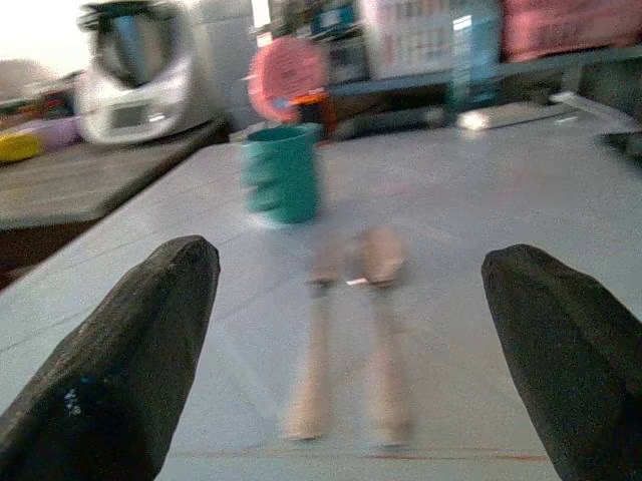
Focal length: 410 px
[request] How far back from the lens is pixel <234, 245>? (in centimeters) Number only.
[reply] 40.1
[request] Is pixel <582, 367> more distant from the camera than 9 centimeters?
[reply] no
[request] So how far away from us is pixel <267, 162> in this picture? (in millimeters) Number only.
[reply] 378
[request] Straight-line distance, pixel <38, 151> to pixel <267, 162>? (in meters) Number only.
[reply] 0.935
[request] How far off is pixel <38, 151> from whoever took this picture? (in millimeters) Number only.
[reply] 1021
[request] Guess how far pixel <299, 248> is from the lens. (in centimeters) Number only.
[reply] 37.5
